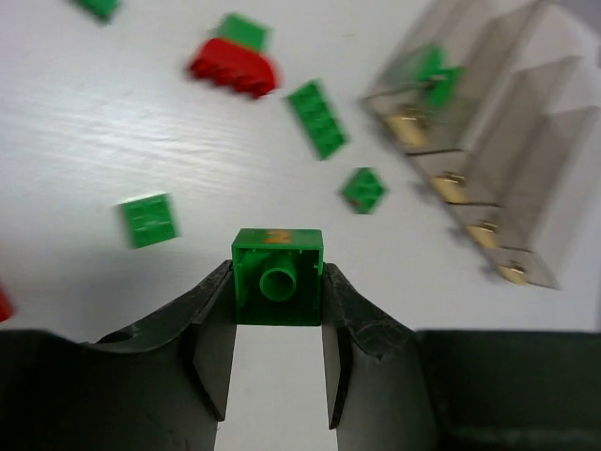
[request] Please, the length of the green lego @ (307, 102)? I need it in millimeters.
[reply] 61 mm or so.
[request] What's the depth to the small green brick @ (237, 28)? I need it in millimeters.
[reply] 255 mm.
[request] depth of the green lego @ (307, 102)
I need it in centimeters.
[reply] Depth: 31.1 cm.
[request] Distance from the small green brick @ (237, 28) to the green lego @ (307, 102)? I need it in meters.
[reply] Around 0.083 m, point to point.
